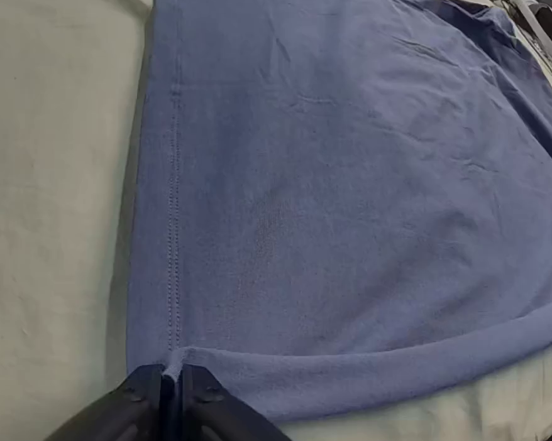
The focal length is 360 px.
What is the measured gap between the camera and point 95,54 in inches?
7.49

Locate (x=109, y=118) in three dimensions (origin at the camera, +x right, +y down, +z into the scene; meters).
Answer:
(-0.089, -0.057, 0.173)

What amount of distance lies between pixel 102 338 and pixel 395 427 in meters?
0.152

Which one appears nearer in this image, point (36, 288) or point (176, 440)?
point (176, 440)

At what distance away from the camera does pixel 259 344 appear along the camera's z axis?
0.154 m

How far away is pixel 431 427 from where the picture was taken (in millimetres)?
170

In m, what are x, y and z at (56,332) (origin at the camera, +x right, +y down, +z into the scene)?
(-0.087, 0.047, 0.121)

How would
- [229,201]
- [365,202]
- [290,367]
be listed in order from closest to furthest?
1. [290,367]
2. [229,201]
3. [365,202]

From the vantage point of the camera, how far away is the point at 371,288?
19.0cm

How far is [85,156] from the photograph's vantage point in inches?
6.24

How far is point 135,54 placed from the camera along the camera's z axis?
201mm

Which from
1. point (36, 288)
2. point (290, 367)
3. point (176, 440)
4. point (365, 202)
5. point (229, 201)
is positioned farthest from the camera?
point (365, 202)

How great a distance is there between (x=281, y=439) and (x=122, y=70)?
0.688 feet

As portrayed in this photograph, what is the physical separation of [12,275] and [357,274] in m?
0.169

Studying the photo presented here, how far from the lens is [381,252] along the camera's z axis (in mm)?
201

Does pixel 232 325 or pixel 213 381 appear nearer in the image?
pixel 213 381

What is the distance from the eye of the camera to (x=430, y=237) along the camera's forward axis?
0.728ft

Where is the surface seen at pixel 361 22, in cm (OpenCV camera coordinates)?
(9.6, -19.5, 32.3)

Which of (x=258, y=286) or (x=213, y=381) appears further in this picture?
(x=258, y=286)

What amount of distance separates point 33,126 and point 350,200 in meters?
0.184

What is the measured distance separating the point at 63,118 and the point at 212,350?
14.3 cm

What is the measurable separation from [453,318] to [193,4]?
0.290 metres

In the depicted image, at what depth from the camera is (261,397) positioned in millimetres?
143
